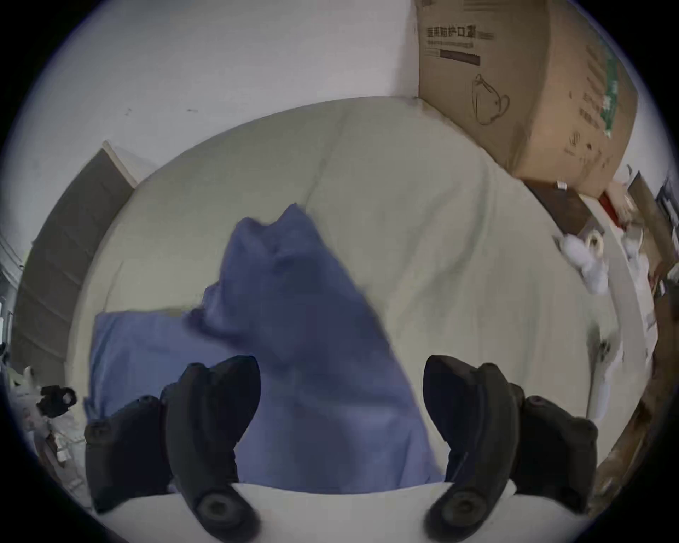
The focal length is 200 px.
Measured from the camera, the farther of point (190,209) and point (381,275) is point (190,209).
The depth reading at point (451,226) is 22.3 cm.
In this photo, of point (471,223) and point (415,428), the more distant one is point (471,223).
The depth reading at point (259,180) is 32.9 cm.
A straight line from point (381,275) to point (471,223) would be 14.7 cm long.
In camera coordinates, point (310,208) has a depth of 26.7 cm.
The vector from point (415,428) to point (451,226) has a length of 22.5 cm.
